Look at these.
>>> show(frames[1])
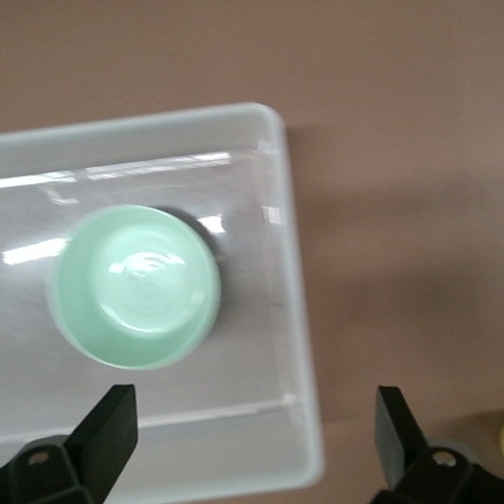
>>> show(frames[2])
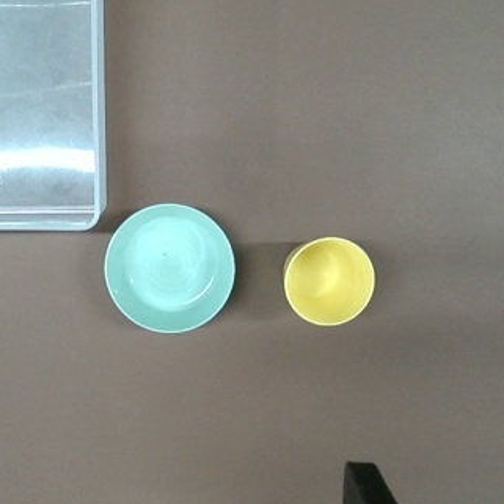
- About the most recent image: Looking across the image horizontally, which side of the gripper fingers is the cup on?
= right
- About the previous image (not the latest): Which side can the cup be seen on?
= left
